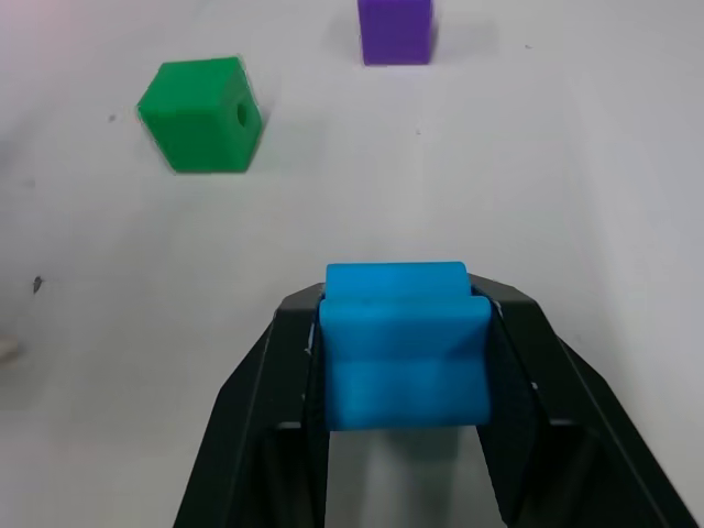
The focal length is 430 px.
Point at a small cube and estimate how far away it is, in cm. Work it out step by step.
Pixel: (405, 340)
Endpoints: (403, 262), (410, 427)
Size in the image = sqrt((410 - 403)^2 + (427 - 262)^2) = 165 px
Real size: about 3.1 cm
Distance from the camera = focal length * real size / size in the image = 430 * 3.1 / 165 = 8.1 cm
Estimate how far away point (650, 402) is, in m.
0.10
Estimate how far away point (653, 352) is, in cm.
10.3
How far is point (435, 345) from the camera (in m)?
0.07
